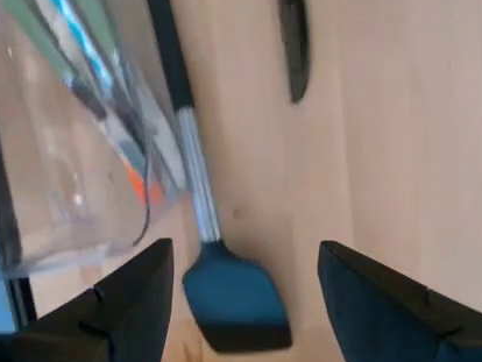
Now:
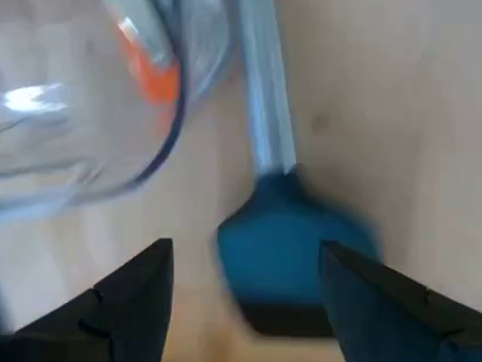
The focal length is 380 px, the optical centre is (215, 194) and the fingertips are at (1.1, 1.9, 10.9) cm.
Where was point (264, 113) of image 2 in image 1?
[203, 209]
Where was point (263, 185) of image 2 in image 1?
[206, 248]
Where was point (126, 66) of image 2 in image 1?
[129, 186]
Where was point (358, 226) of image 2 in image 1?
[268, 276]
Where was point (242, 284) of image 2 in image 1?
[203, 315]
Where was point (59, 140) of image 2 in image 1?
[90, 229]
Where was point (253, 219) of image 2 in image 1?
[201, 269]
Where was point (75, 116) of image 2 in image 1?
[100, 216]
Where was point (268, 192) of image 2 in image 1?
[210, 252]
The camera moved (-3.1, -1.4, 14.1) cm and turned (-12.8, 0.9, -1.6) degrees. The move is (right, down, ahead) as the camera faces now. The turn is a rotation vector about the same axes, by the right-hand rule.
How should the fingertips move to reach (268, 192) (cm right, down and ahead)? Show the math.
Same point in image 1: (210, 252)
Lens distortion: small
Without the rotation = (210, 252) rotated by (12.8, -0.9, 1.6) degrees = (204, 166)
Parallax in x = 204 - 268 = -64 px
Pixels from centre = 204 - 215 = -11 px
Depth = (focal length × move right - pixels from centre × move ahead) / parallax = (380 × (-3.1) - (-11) × 14.1) / (-64) = (-1178 - (-155.1)) / (-64) = -1022.9 / (-64) = 16.0 cm
Right of the camera = (x - centre x) × depth / focal length = (268 - 215) × 16.0 / 380 = 2.2 cm
Down from the camera = (y - centre y) × depth / focal length = (192 - 194) × 16.0 / 380 = -0.1 cm
From the fingertips = (right, down, depth) - fingertips = (2.2, -0.1, 16.0) - (1.1, 1.9, 10.9) = (1.1, -2.0, 5.1) cm
If I closed now, would that point be between the fingertips? no
